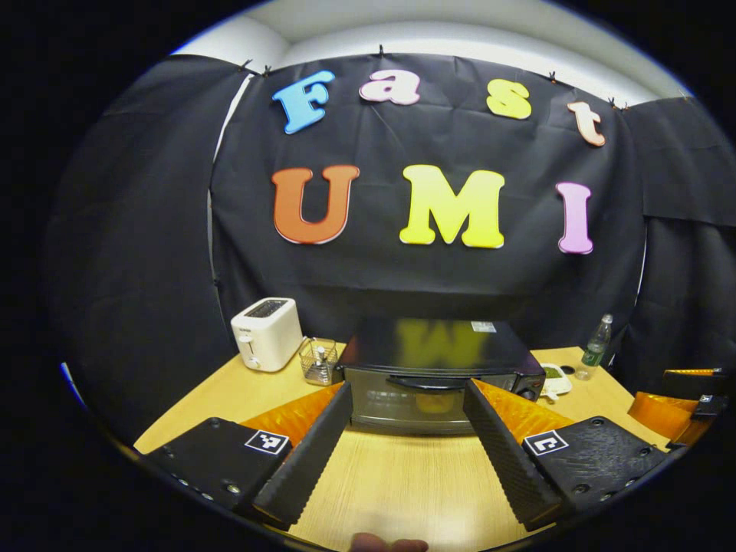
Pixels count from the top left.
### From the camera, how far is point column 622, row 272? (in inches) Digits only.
20.2

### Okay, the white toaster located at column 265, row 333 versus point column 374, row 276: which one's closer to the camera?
white toaster located at column 265, row 333

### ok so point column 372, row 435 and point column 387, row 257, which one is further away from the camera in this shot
point column 387, row 257

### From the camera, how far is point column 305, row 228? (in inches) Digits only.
29.9

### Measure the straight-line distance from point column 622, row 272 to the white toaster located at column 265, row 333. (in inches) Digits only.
44.9

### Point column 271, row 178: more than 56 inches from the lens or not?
No

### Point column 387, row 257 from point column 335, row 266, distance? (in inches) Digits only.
6.5

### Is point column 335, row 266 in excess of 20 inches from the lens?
Yes

